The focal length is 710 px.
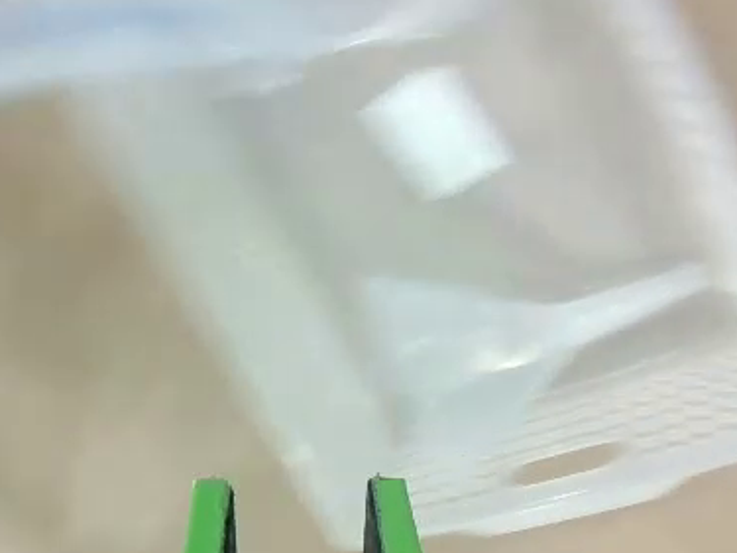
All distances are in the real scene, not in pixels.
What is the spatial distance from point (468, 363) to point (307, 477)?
123 mm

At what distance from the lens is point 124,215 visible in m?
0.380

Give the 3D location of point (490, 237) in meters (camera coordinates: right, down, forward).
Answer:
(0.056, -0.018, 0.322)

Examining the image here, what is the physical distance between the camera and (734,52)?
0.863 ft

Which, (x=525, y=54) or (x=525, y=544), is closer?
(x=525, y=54)

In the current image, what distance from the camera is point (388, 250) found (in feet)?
1.117

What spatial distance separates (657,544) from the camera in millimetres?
338

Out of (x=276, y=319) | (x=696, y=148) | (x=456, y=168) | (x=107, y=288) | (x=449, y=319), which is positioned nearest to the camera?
(x=696, y=148)

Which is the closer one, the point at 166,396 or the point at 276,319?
the point at 276,319

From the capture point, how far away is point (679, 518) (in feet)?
1.083

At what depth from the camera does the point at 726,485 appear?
0.316 m

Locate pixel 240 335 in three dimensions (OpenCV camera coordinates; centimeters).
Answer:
(-6.9, 3.2, 38.2)

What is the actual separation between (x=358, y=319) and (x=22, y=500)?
34.3cm

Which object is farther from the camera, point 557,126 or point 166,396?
point 166,396

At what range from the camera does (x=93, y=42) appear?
0.666 ft

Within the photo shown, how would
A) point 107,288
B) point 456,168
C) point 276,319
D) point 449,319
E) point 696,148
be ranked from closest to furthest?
1. point 696,148
2. point 456,168
3. point 449,319
4. point 276,319
5. point 107,288

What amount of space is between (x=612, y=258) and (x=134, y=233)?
0.820 ft

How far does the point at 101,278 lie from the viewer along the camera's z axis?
0.400m

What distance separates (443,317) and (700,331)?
12.3cm

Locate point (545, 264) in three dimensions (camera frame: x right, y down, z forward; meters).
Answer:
(0.080, -0.006, 0.317)

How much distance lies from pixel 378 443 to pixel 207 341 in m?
0.111

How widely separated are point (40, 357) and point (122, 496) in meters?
0.114

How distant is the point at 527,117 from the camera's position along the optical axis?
0.300m
